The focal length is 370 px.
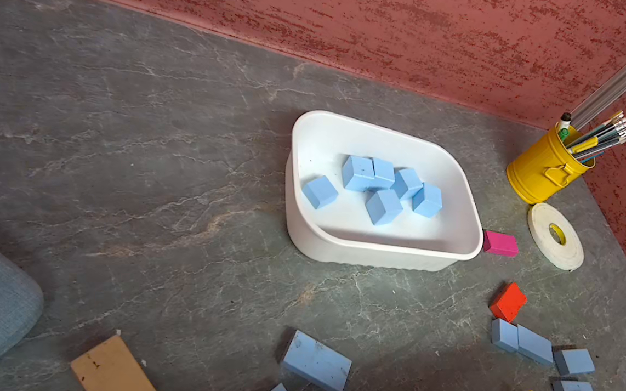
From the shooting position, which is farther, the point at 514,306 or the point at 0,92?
the point at 514,306

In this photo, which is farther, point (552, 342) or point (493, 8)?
point (493, 8)

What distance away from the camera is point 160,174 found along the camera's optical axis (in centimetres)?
39.6

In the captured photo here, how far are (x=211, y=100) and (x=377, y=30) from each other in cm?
27.7

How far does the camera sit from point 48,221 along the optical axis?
1.118 feet

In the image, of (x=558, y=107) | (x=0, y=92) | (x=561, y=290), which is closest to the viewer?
(x=0, y=92)

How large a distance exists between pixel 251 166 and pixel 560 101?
2.410 ft

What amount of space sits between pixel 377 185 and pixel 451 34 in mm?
303

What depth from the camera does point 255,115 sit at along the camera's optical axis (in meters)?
0.483

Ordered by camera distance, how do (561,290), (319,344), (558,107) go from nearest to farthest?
(319,344), (561,290), (558,107)

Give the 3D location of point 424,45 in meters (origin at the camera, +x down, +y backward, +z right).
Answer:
(-0.236, -0.602, 0.188)

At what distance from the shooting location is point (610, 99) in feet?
2.427

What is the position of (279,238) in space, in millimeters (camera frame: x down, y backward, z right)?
(43, -404, -32)

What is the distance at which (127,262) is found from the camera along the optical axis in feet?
1.126

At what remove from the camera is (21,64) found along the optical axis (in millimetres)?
408

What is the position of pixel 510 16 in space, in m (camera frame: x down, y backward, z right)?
(-0.279, -0.568, 0.327)

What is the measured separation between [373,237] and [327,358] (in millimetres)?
154

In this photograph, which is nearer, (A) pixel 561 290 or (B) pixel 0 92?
(B) pixel 0 92

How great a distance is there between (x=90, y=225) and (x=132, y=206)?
3.5 cm

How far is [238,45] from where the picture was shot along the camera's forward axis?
1.766ft

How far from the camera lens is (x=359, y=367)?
1.181 ft

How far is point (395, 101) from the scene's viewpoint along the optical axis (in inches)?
24.48

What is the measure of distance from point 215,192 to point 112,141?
0.334 ft
